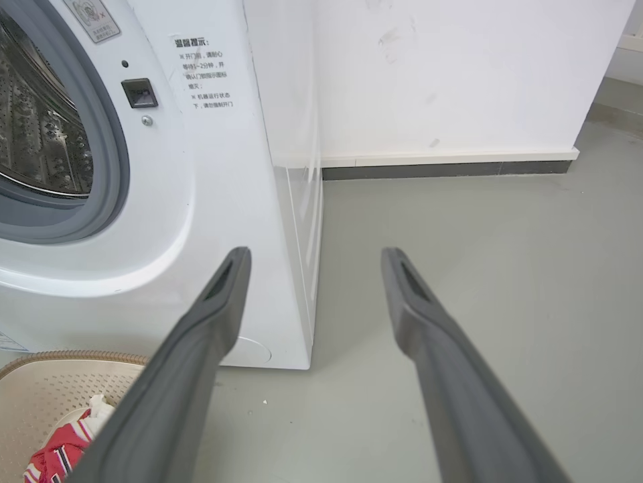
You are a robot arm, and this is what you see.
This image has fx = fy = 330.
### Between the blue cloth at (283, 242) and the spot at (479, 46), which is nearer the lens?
Not visible

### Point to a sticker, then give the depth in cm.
(203, 70), 22.2 cm

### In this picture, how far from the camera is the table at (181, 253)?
Table not visible

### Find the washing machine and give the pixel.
(204, 221)

